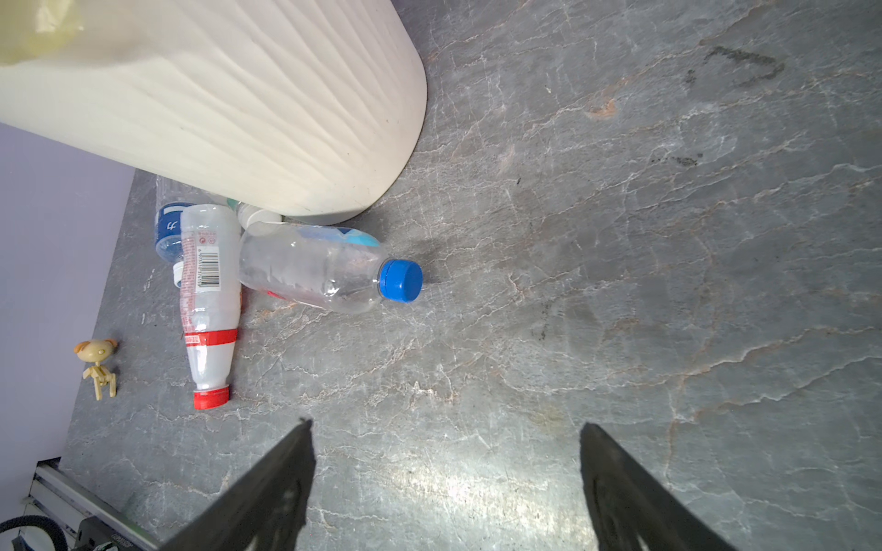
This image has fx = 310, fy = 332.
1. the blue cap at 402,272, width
3 centimetres
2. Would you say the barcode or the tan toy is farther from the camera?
The tan toy
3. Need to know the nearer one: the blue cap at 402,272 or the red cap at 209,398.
The blue cap
